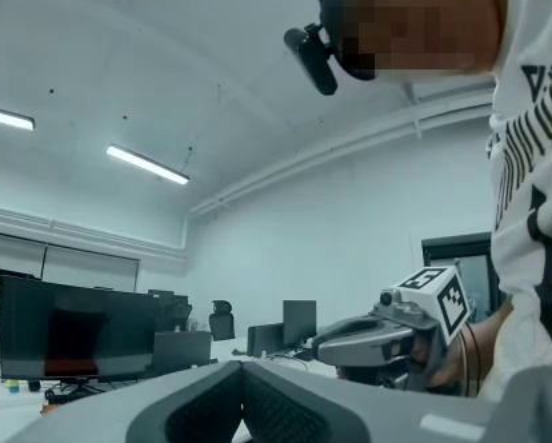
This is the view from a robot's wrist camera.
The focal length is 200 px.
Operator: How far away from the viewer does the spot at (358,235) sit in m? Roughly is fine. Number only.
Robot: 2.3
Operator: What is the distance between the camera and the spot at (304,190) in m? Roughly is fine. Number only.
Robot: 3.0
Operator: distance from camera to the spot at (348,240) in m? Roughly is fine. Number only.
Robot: 2.4
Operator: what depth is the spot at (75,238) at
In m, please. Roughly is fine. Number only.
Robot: 2.4
